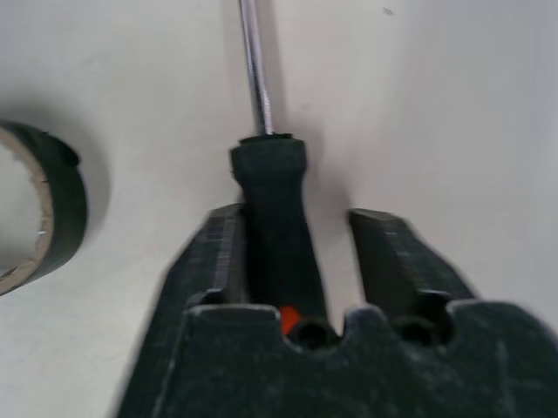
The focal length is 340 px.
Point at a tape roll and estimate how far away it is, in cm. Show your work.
Pixel: (51, 163)
Opposite edges: (43, 132), (43, 275)
Size in pixels = 275 - 132 = 143 px
True size ≈ 4.1 cm
Depth = focal length × true size / size in pixels = 340 × 4.1 / 143 = 9.7 cm
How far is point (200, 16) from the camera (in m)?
0.098
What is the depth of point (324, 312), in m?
0.099
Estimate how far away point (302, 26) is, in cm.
10.0
